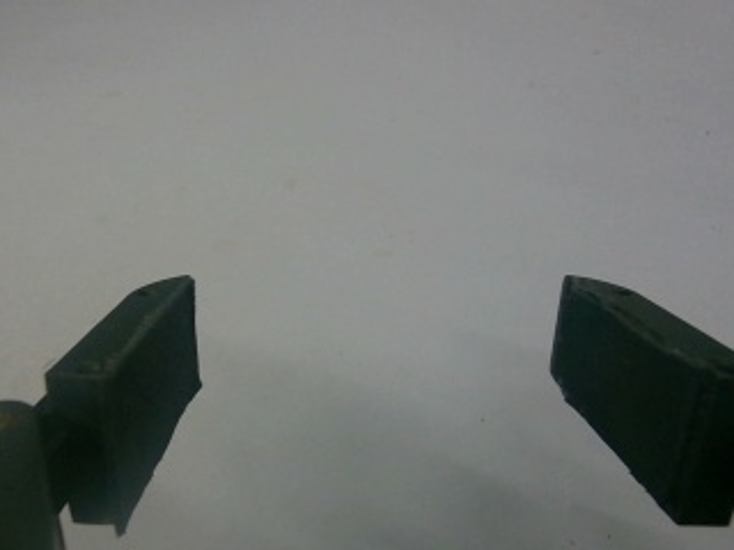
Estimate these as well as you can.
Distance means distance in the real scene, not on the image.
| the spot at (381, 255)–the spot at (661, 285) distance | 8.6 cm |
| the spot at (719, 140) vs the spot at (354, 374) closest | The spot at (354, 374) |
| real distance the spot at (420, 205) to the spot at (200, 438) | 11.5 cm |
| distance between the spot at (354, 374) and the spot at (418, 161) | 11.0 cm |
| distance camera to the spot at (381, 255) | 17.4 cm |
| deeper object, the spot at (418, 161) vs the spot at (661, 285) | The spot at (418, 161) |
